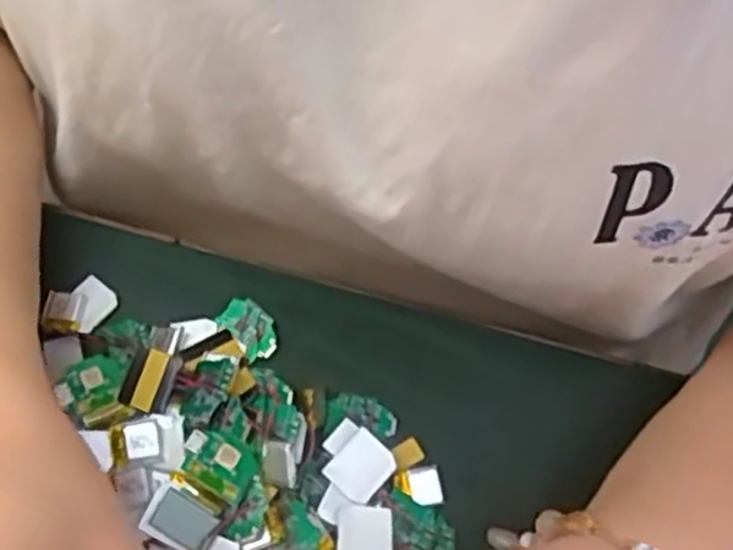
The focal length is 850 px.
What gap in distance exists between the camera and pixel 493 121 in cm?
22.4

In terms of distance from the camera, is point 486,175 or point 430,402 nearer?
point 486,175

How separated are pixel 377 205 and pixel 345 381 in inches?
3.88

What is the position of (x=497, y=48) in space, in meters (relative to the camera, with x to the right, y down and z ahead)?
(0.032, -0.056, 0.212)

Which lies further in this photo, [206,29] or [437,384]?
[437,384]

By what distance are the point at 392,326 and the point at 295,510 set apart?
0.293 ft

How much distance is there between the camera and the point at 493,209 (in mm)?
246

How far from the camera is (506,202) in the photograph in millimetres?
243

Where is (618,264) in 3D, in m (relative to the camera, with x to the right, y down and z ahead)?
(0.075, -0.003, 0.268)

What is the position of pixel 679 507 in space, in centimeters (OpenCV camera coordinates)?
(8.5, 6.4, 25.0)

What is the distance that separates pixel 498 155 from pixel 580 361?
0.143 meters

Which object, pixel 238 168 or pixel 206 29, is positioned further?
pixel 238 168

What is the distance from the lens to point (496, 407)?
341 mm

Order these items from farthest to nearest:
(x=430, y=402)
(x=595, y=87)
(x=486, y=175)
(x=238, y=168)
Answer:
1. (x=430, y=402)
2. (x=238, y=168)
3. (x=486, y=175)
4. (x=595, y=87)

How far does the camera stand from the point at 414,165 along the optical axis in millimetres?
240

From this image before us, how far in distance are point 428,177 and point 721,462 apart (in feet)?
0.391

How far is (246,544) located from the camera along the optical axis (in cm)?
28.4

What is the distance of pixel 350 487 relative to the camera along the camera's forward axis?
0.989 feet

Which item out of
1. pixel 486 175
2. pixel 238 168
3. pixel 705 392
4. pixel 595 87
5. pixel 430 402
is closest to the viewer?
pixel 595 87

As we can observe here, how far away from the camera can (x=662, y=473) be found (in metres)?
0.269

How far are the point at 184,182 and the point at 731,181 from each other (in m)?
0.171

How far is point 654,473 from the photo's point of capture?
0.892 ft

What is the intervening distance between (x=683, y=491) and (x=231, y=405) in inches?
5.64
